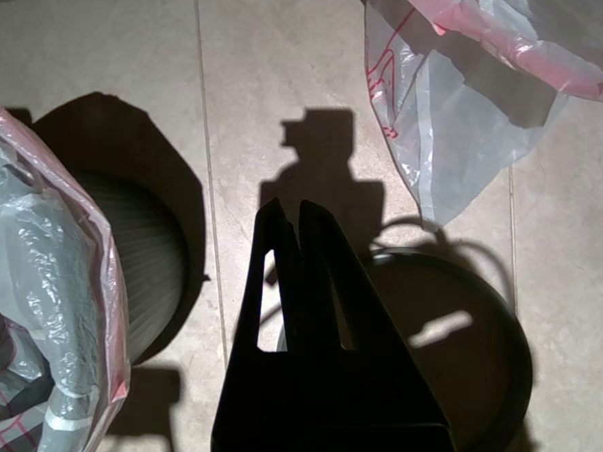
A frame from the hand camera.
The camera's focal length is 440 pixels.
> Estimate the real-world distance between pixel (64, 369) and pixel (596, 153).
Best guess: 49.1 cm.
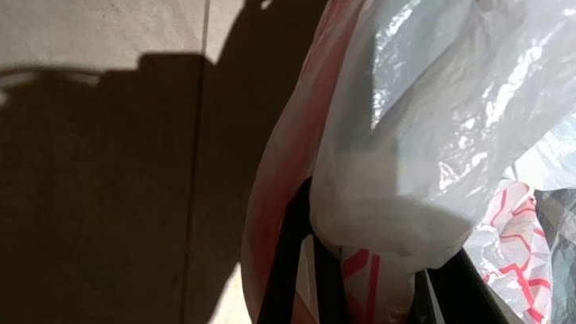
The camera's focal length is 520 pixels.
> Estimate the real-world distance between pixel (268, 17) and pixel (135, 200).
Best guess: 15.8 cm.
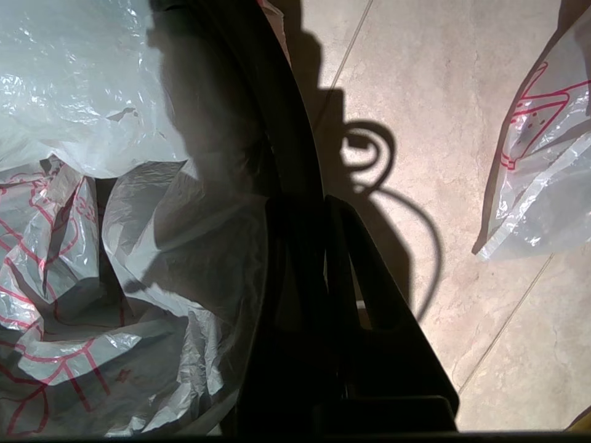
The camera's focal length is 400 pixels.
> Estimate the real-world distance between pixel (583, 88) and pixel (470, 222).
Best guess: 15.7 cm.
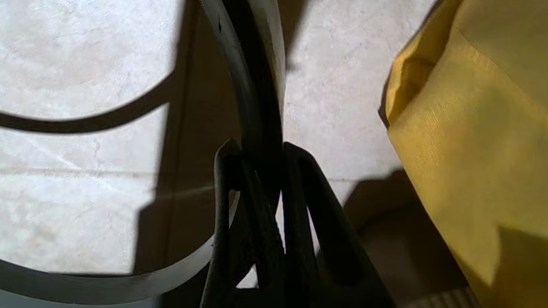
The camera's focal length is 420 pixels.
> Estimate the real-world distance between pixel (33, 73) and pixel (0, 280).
Best guess: 14.7 cm.
